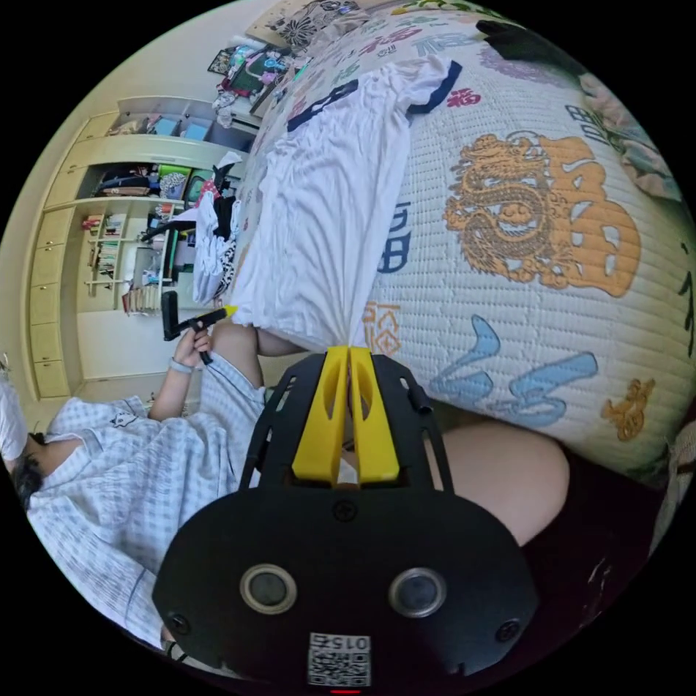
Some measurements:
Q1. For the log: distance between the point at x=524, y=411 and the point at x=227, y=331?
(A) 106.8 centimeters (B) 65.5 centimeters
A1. B

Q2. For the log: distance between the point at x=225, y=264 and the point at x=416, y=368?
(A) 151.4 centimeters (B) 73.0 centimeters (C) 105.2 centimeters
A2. B

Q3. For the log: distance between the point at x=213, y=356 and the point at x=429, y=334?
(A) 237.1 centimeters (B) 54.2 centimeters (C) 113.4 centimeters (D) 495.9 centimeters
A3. B

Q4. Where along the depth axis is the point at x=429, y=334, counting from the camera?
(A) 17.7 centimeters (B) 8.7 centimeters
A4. A

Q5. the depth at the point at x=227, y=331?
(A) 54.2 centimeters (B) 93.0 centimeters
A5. A

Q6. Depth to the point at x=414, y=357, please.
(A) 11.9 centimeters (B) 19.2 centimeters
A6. B

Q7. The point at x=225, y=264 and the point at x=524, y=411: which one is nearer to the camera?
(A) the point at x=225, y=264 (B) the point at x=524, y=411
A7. B

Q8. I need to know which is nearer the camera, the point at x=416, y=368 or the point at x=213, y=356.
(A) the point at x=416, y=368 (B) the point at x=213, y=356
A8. A

